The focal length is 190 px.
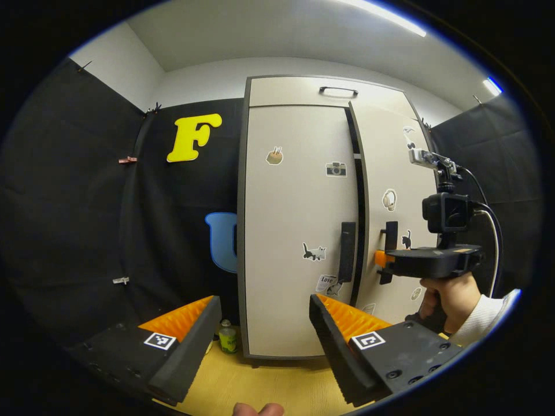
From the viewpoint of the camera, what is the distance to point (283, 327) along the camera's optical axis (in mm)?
387

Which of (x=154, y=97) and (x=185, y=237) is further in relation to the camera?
(x=154, y=97)

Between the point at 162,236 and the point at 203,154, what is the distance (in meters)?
0.499

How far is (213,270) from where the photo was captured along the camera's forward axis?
2.553 feet

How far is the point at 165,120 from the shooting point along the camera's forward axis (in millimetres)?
824

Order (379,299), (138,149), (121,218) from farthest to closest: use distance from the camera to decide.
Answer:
(138,149) > (121,218) > (379,299)

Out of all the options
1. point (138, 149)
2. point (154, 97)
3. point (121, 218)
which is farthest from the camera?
point (154, 97)

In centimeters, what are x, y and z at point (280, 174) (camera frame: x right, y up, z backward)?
(0.8, 8.7, -41.2)

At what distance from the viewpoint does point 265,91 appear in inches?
17.17

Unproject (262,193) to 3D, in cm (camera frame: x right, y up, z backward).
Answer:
(-3.3, 3.7, -41.0)

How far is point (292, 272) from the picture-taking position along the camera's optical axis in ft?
1.297

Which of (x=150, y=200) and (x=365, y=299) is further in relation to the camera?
(x=150, y=200)

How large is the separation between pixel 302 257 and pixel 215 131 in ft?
2.667

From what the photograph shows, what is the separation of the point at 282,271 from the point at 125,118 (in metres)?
1.135

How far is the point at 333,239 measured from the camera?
39.6cm

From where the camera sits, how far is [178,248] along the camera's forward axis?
2.528ft

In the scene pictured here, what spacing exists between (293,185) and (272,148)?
11.4 cm

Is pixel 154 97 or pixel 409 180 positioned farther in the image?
pixel 154 97

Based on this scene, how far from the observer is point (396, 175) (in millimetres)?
389

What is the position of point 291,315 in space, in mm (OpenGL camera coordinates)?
(41, -302, -389)

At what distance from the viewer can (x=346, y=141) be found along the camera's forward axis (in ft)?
1.349

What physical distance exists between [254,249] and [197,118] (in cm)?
88.5

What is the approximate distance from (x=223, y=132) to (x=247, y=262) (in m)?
0.753
